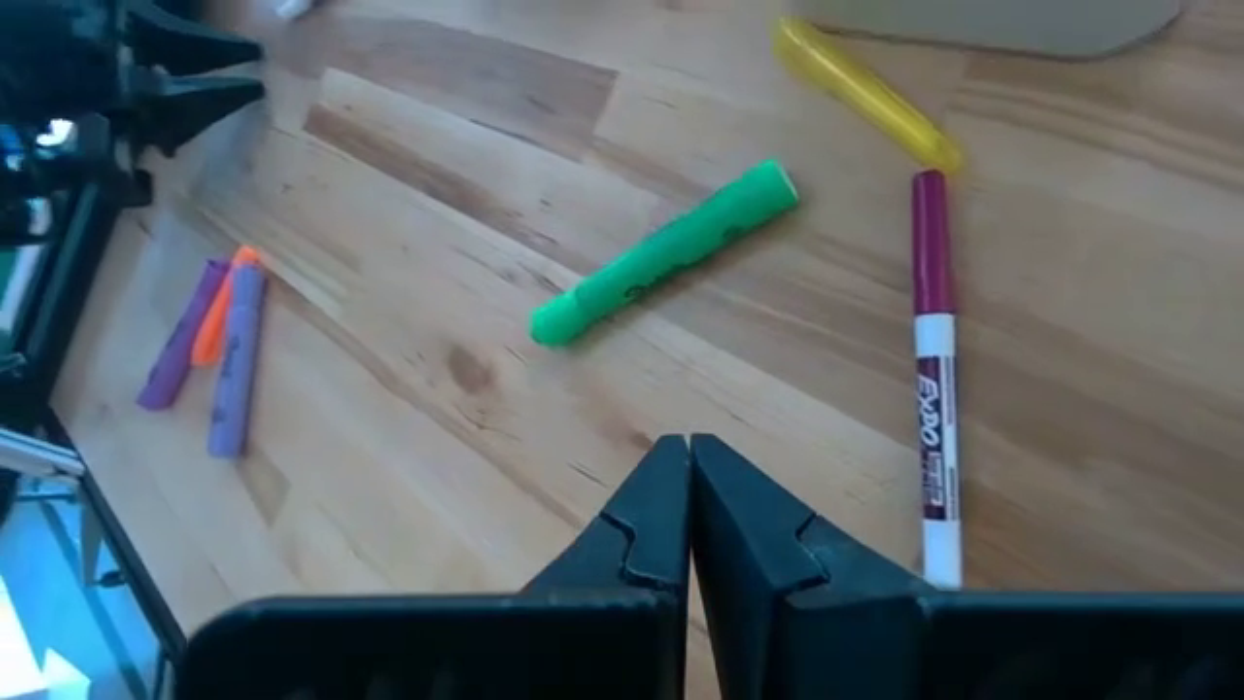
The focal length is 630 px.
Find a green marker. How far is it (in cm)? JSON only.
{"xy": [759, 197], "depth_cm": 22.4}
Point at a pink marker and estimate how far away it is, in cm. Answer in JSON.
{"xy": [930, 226], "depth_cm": 19.9}
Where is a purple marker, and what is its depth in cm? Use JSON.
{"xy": [170, 368], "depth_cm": 42.7}
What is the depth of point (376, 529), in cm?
31.9
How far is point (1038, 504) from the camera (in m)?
0.182
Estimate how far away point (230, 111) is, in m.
0.441
